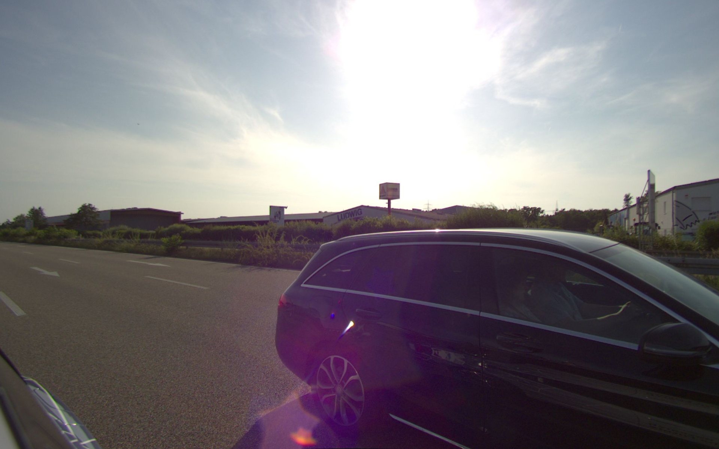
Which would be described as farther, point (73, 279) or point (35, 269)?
point (35, 269)

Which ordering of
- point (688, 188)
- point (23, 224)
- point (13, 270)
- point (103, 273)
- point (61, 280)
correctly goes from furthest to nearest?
point (23, 224)
point (688, 188)
point (13, 270)
point (103, 273)
point (61, 280)

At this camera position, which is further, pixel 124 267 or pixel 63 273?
pixel 124 267

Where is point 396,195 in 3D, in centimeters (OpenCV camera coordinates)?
(558, -363, 4949)

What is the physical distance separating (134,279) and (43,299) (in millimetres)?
3037

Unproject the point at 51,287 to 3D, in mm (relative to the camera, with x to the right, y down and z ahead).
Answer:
(-8215, 1686, 10130)

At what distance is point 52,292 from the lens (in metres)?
9.24

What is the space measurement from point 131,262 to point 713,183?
47186 millimetres

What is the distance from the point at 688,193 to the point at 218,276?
141 feet

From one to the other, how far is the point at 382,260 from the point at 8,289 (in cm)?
1121

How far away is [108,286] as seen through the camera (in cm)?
997

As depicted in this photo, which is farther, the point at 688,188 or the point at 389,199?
the point at 389,199

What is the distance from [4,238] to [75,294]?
8244 cm

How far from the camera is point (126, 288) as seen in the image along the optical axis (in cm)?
972

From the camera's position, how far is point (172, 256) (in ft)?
67.3

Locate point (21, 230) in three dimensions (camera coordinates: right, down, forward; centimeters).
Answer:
(-5499, 122, 6179)

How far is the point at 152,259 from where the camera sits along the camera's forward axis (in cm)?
1910

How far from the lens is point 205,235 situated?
212ft

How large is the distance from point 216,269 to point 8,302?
6.44 m

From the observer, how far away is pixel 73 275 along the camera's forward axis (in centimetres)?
1281

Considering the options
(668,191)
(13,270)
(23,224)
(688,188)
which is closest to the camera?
(13,270)

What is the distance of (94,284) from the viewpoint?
10470mm

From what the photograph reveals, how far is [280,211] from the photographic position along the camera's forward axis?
70460 millimetres
